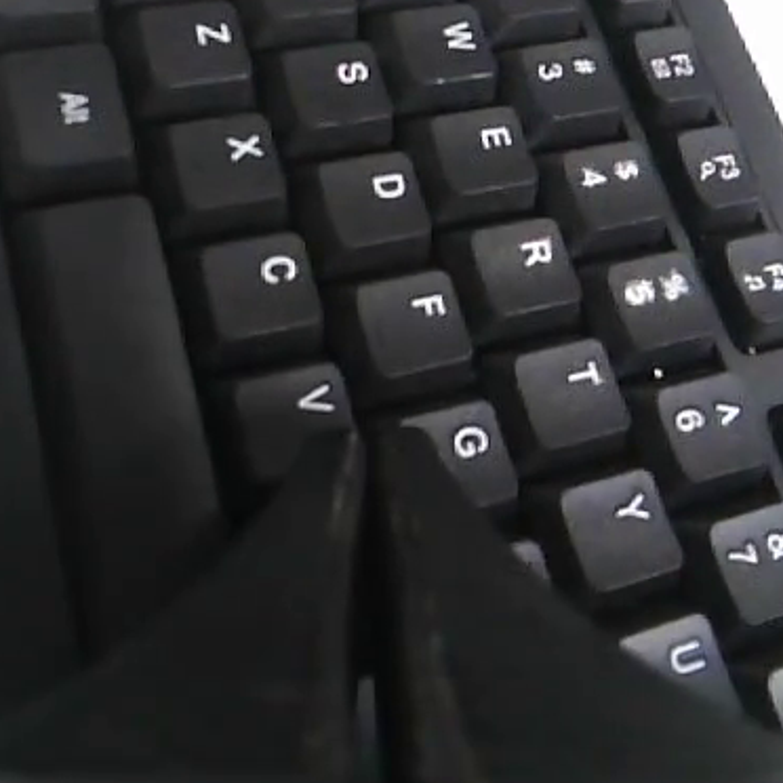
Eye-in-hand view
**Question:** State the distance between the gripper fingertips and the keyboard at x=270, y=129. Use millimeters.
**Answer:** 63

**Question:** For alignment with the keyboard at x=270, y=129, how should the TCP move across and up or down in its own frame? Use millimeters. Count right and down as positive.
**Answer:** [-13, -40]

